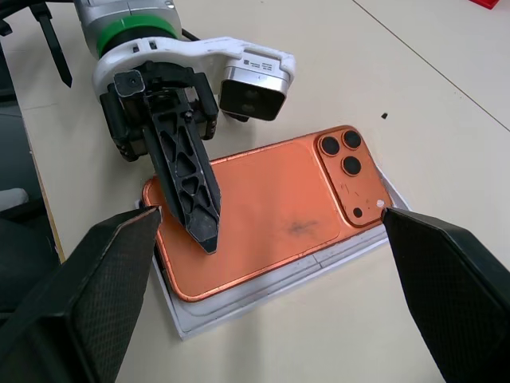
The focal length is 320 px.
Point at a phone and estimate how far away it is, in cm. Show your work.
Position in the image: (298, 195)
Opposite edges: (243, 153), (288, 263)
Size in the image = sqrt((288 - 243)^2 + (263 - 153)^2) = 119 px
Real size: about 7.4 cm
Distance = focal length * real size / size in the image = 320 * 7.4 / 119 = 19.9 cm
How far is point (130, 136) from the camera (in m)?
0.164
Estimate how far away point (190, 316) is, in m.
0.179
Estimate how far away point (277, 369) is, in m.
0.176
